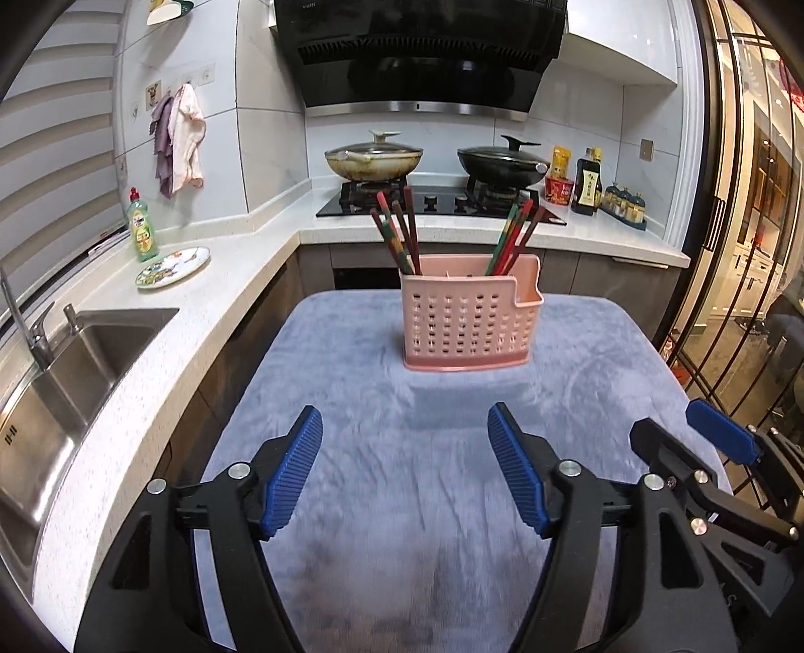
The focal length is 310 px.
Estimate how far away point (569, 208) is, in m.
1.046
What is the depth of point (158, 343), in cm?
36.2
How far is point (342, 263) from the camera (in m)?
0.818
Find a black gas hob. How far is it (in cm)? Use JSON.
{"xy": [478, 200], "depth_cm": 92.9}
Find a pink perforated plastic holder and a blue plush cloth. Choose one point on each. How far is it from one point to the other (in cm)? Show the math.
Pink perforated plastic holder: pixel (462, 323), depth ≈ 37.9 cm
Blue plush cloth: pixel (406, 545), depth ≈ 23.4 cm
Gap in the image plane ≈ 21.8 cm
Depth gap = 37.9 − 23.4 = 14.5 cm
Straight-line distance = √(gap in the image plane² + depth gap²) = √(21.8² + 14.5²) = 26.2 cm
